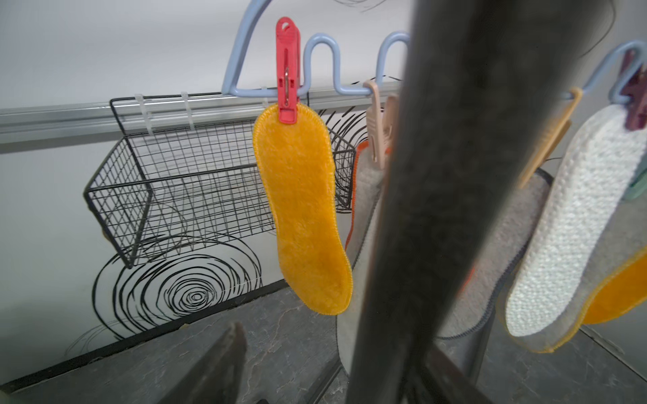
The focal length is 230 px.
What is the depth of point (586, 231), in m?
0.16
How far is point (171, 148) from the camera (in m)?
0.34
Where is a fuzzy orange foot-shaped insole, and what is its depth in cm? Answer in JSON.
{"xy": [293, 152], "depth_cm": 17.1}
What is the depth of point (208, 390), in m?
0.06
